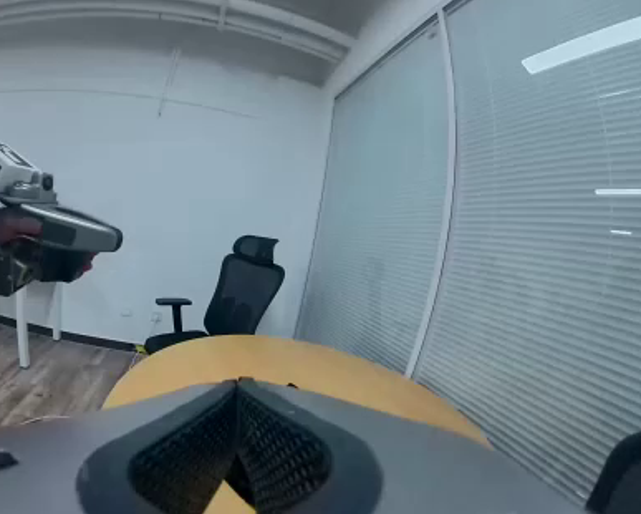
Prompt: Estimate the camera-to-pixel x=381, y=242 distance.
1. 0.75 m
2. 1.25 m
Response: 2.

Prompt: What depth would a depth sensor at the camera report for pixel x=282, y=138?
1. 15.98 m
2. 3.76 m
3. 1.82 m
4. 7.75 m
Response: 3.

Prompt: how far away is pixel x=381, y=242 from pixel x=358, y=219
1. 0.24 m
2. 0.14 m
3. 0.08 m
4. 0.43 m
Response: 1.

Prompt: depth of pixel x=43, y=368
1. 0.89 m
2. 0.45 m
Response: 1.

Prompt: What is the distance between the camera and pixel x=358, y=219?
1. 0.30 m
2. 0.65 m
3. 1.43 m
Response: 3.

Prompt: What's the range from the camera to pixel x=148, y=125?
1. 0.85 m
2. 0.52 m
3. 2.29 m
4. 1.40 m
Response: 4.

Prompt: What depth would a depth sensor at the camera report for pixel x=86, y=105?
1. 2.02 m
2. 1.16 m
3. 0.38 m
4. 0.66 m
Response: 2.

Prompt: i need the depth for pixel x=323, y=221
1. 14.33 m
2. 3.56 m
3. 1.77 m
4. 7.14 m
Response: 3.

